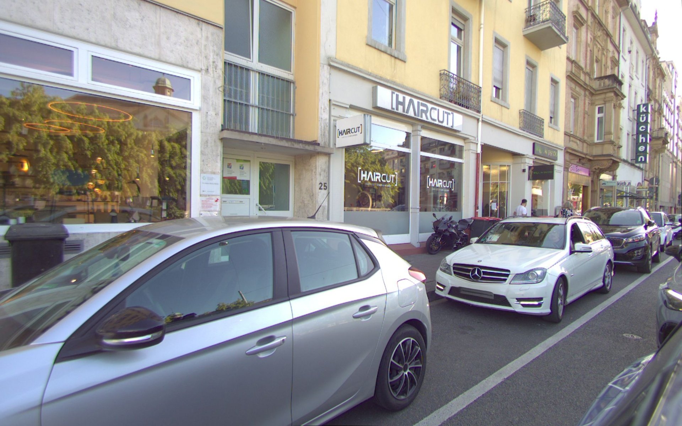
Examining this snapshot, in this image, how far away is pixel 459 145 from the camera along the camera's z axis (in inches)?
468

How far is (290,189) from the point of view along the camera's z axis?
8154 millimetres

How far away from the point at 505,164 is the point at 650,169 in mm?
29043

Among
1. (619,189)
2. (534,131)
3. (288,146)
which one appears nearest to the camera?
(288,146)

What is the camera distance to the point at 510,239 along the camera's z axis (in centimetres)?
693

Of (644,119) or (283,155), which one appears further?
(644,119)

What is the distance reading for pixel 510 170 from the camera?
615 inches

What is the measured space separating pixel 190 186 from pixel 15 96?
500cm

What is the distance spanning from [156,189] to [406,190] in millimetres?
6639

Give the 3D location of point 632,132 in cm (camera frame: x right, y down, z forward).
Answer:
(2441, -607, 2905)

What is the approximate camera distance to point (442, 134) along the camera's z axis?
11170mm

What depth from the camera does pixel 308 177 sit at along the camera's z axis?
312 inches

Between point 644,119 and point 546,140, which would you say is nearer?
point 546,140

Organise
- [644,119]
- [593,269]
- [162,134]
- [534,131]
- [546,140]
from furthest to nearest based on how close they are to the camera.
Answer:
[644,119], [546,140], [534,131], [162,134], [593,269]

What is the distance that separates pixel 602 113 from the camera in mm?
21118

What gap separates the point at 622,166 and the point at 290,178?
28837 mm

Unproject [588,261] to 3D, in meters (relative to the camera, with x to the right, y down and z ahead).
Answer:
(4.03, 0.81, 5.63)

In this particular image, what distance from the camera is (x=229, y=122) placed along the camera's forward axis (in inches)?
285

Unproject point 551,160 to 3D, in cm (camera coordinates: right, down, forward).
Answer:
(1063, -230, 1745)

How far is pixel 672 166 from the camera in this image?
45201mm

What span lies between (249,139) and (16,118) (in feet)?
35.1

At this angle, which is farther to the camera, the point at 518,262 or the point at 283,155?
the point at 283,155

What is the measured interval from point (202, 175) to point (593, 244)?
6.40 meters
